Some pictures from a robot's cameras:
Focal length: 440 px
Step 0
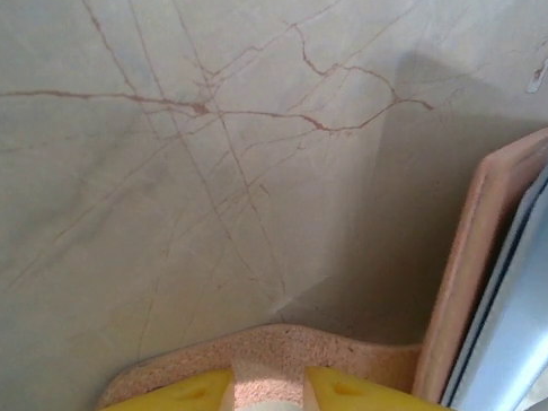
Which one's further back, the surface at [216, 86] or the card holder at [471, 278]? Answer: the card holder at [471, 278]
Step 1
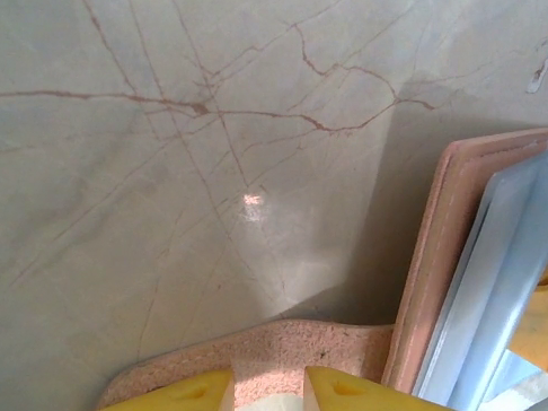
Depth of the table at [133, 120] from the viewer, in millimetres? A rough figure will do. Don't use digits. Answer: sixty millimetres
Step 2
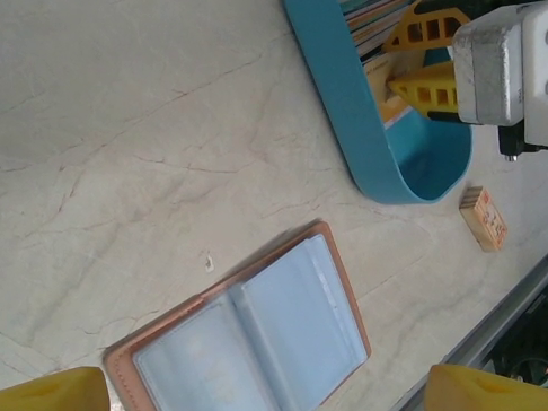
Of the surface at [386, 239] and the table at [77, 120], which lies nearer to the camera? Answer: the table at [77, 120]
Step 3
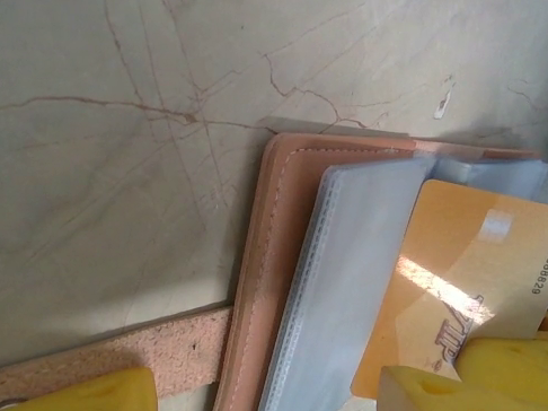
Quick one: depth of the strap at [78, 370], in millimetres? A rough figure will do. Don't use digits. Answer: eighty-two millimetres
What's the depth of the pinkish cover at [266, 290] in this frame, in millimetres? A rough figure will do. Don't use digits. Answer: one hundred three millimetres
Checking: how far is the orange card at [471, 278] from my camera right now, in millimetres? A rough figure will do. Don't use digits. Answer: one hundred forty-five millimetres
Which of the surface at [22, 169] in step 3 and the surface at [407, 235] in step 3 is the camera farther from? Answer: the surface at [407, 235] in step 3
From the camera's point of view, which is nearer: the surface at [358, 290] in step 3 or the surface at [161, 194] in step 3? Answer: the surface at [161, 194] in step 3
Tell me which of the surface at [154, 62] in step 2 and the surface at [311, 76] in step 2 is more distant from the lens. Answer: the surface at [311, 76] in step 2
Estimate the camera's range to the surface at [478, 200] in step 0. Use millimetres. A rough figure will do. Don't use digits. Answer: ninety millimetres
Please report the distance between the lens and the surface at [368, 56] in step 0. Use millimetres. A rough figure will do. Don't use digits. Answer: seventy-eight millimetres
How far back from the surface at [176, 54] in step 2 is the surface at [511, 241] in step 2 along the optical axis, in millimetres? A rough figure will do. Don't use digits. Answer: two hundred twenty-five millimetres
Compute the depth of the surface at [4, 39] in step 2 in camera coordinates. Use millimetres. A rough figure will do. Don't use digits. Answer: one hundred eighty-seven millimetres
